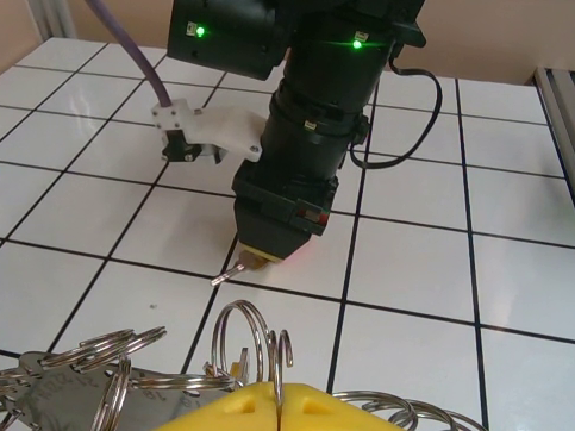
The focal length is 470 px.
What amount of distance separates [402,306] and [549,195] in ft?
0.695

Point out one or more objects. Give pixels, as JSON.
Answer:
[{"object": "keyring", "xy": [73, 394]}]

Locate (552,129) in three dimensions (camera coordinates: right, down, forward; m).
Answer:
(0.304, -0.098, 0.549)

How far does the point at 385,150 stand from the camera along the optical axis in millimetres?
512

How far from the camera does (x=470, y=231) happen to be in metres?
0.424

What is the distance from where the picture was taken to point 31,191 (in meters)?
0.455

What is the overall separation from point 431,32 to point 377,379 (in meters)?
0.512

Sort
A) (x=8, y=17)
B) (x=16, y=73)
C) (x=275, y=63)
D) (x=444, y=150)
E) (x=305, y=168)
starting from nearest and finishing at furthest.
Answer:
(x=275, y=63)
(x=305, y=168)
(x=444, y=150)
(x=16, y=73)
(x=8, y=17)

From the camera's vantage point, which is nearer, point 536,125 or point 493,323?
point 493,323

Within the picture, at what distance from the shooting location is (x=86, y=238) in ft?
1.346

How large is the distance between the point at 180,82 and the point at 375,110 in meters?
0.254

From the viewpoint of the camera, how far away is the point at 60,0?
2.392ft

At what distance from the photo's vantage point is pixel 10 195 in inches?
17.72

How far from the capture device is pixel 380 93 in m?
0.602

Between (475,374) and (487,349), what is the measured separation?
2.4 centimetres

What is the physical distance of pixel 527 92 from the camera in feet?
1.995

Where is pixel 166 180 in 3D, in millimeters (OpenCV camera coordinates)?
(-122, -35, 471)

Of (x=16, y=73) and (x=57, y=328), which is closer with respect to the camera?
(x=57, y=328)
